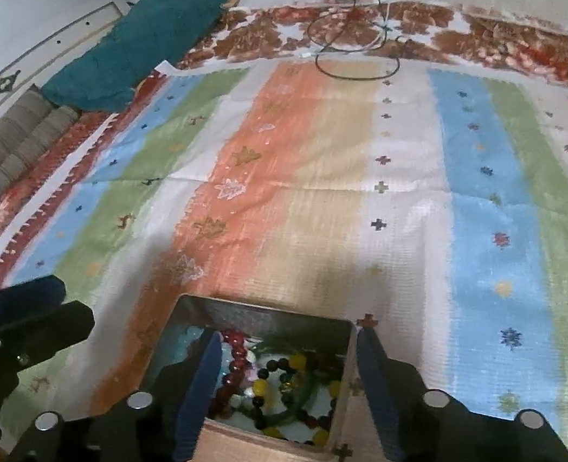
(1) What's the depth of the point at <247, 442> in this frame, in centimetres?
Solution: 22.2 cm
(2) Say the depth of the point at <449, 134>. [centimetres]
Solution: 43.2 cm
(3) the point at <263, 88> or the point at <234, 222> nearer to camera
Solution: the point at <234, 222>
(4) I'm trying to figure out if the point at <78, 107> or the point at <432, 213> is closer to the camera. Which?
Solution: the point at <432, 213>
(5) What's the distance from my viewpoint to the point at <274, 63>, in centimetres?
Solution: 67.8 cm
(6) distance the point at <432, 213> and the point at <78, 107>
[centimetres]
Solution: 87.3 cm
